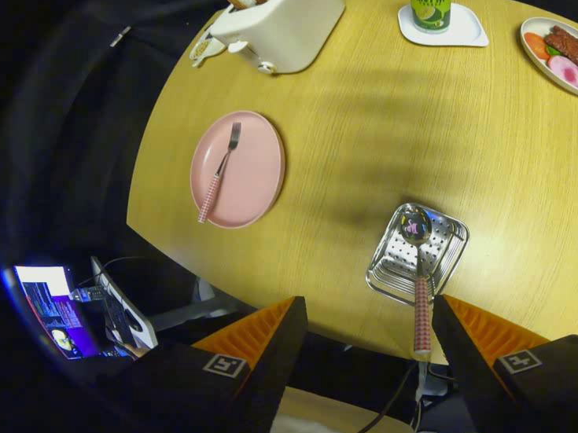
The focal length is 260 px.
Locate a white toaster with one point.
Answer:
(285, 20)

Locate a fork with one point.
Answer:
[219,171]

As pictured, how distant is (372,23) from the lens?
31.3 cm

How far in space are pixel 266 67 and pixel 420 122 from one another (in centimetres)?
26.2

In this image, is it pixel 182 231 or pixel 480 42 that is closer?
pixel 480 42

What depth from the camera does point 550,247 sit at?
196 mm

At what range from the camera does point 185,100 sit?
53.6cm

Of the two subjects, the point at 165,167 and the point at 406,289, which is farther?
the point at 165,167

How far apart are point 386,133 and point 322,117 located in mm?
103

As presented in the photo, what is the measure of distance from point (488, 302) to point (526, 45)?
0.43m

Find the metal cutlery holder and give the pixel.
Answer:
(453, 234)

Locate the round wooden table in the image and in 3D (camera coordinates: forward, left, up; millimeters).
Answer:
(530, 170), at (209, -290, 65)

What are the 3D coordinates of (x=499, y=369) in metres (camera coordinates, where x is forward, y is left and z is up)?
(0.050, -0.063, -0.063)

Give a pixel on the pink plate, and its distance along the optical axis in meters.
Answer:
[255, 181], 0.411 meters

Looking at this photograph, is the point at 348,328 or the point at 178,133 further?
the point at 178,133

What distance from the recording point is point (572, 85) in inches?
5.22

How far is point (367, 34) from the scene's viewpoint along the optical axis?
318mm

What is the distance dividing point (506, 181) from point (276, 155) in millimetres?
328

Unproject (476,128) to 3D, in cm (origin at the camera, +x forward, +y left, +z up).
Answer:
(24.5, -22.9, 13.1)

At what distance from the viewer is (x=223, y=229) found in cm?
45.7

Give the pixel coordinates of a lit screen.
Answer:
[54, 307]

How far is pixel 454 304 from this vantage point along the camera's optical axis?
110 millimetres

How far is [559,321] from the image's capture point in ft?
0.59
